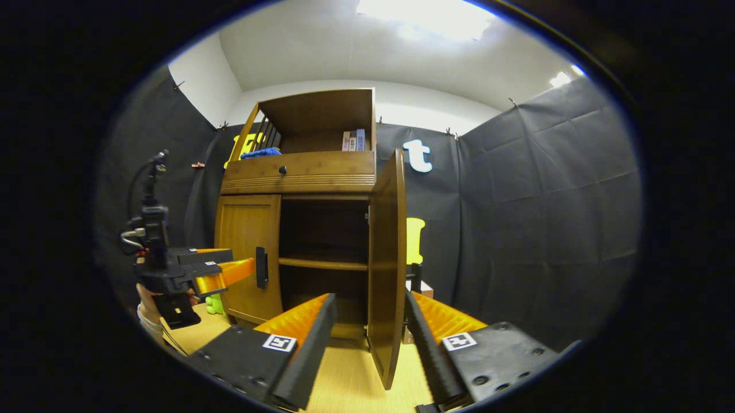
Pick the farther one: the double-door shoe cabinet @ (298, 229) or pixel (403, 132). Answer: Pixel (403, 132)
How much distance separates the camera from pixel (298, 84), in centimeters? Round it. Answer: 164 cm
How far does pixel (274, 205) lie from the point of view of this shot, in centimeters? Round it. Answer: 51 cm
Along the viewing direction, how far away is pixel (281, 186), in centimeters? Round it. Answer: 52 cm
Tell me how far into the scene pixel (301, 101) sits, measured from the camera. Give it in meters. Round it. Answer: 0.71 m
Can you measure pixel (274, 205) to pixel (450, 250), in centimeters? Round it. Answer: 101 cm
